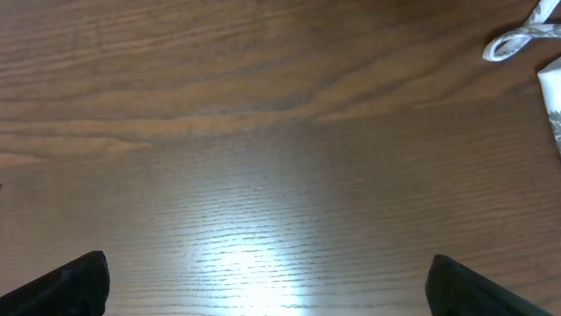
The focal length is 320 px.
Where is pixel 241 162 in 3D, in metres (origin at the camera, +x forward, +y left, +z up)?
(0.270, 0.033, -0.004)

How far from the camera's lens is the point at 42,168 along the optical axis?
11.29 inches

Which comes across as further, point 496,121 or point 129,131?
point 129,131

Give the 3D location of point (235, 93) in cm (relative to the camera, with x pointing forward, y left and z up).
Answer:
(26.2, 3.7, 5.2)

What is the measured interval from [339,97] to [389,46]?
5.2cm

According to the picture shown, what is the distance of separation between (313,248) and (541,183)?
18.2 centimetres

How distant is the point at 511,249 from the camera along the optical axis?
0.262m

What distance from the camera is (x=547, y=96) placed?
0.786 ft

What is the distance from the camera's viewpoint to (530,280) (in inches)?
10.42

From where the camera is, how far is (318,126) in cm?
26.0

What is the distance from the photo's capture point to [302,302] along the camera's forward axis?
0.285 m

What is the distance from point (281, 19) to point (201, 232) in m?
0.189

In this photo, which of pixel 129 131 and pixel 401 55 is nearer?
pixel 401 55

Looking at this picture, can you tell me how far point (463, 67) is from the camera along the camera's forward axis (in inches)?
9.62

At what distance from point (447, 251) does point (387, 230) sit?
5.2 centimetres

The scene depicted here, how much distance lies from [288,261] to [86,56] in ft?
0.808

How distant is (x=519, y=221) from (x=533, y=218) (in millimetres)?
10

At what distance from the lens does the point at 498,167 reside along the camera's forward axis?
254 millimetres

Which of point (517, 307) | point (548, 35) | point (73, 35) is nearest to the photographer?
point (517, 307)

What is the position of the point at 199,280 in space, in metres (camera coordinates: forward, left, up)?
(0.291, 0.074, -0.112)

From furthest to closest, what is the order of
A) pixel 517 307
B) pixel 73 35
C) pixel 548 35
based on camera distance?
1. pixel 73 35
2. pixel 548 35
3. pixel 517 307

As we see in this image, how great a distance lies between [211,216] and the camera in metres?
0.280
